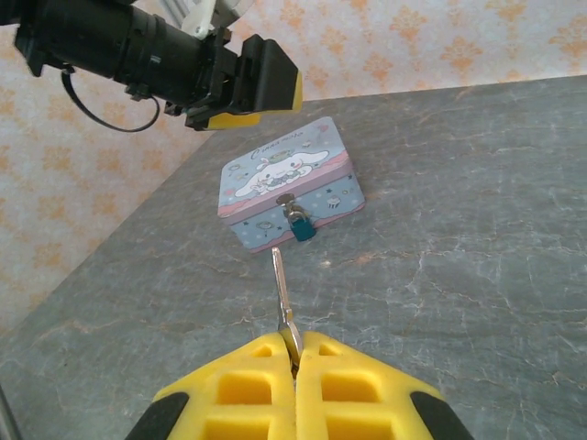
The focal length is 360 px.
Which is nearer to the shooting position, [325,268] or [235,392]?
[235,392]

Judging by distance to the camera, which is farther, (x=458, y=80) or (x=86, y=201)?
(x=86, y=201)

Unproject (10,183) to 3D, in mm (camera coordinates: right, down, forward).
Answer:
(-510, -59, 631)

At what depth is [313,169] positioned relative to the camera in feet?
1.386

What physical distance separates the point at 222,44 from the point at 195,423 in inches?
10.95

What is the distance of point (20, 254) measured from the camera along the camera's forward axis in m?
0.654

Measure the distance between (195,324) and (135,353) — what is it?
0.290ft

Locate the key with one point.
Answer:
[282,291]

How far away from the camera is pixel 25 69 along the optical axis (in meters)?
0.626

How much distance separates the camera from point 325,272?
0.405 meters

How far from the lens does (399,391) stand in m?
0.064

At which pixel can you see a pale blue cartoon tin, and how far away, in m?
[284, 183], 0.426 m

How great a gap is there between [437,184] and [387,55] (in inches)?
11.97

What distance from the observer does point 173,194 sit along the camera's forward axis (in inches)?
28.07

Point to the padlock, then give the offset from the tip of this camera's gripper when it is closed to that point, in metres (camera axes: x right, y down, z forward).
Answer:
[300,227], offset (0.003, -0.022, 0.350)

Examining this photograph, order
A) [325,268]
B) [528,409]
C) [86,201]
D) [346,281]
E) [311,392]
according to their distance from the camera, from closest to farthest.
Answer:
[311,392]
[528,409]
[346,281]
[325,268]
[86,201]

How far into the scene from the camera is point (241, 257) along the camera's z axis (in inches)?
19.11

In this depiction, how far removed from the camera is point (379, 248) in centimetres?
39.5

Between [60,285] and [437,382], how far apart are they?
0.659 m

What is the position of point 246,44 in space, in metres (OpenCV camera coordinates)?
(-0.041, -0.139, 0.286)
